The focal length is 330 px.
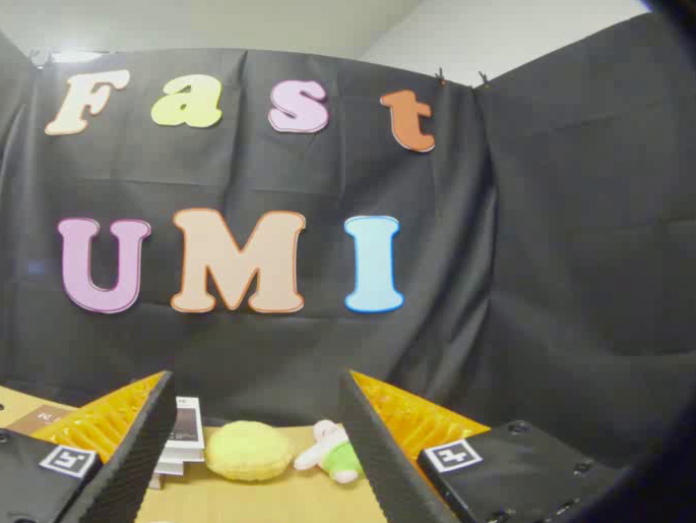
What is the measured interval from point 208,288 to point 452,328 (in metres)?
0.778

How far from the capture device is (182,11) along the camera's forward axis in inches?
59.59

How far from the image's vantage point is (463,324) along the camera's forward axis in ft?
3.503

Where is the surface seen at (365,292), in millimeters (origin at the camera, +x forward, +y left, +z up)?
(1003, -54, -106)

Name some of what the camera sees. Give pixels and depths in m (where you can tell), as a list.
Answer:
- wooden table (236, 510)
- small plush toy (329, 455): 0.537 m

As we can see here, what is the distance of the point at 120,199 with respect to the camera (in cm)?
85.6

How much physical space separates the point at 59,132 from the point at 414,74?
1.458 metres

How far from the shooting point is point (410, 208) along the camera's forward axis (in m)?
1.083

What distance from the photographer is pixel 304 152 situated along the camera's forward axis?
1.027 m

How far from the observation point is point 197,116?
0.956 m

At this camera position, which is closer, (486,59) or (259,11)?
(486,59)

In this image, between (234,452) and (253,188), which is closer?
(234,452)

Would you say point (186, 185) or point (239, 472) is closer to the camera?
point (239, 472)

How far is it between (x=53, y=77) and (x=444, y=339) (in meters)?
1.978

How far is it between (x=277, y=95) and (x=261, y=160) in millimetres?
313

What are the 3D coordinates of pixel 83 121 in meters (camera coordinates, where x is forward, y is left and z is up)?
(0.832, 0.931, 0.599)

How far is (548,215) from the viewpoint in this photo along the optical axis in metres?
0.940

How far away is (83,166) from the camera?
0.825 metres
